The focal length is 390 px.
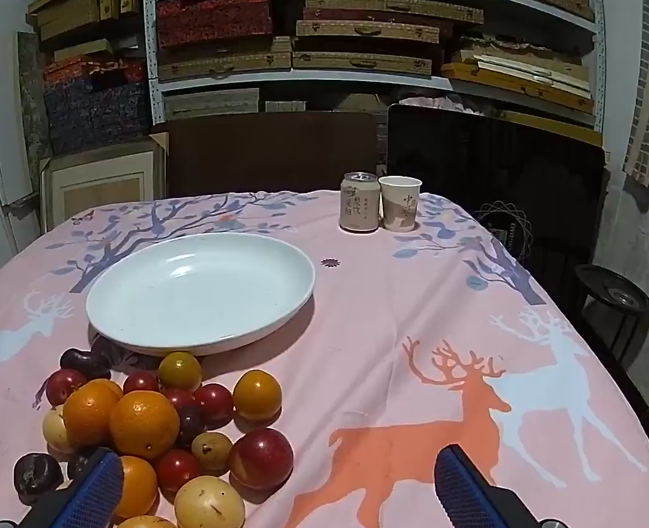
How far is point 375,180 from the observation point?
62.1 cm

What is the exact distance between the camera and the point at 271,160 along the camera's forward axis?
58.33 inches

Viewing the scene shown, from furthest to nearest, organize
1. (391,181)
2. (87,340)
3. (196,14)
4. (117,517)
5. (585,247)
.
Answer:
(585,247) > (196,14) > (391,181) > (87,340) > (117,517)

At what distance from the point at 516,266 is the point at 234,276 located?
1.313ft

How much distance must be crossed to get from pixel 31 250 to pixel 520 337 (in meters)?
0.795

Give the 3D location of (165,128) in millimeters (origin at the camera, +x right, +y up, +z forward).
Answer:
(-625, 584, 1435)

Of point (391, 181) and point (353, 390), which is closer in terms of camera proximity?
point (353, 390)

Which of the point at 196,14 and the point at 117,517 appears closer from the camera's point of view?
the point at 117,517

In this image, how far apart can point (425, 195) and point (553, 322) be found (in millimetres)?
509

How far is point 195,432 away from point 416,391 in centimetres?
18.2

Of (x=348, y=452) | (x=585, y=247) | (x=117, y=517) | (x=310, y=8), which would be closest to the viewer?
(x=117, y=517)

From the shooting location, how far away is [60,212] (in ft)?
4.690

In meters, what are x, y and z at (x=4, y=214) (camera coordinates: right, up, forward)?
(-1.354, 0.297, 1.247)

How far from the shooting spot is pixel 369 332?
0.382 metres

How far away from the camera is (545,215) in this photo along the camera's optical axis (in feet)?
4.757

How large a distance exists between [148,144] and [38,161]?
24.32 inches

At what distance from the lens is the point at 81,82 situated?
1.395 meters

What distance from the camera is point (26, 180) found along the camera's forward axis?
1.373 meters

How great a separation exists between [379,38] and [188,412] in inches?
58.12

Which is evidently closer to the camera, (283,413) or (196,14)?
(283,413)

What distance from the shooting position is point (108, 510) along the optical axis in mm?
77

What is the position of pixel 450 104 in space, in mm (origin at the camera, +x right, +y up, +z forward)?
(521, 671, 1439)

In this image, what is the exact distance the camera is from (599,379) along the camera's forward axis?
0.992 feet
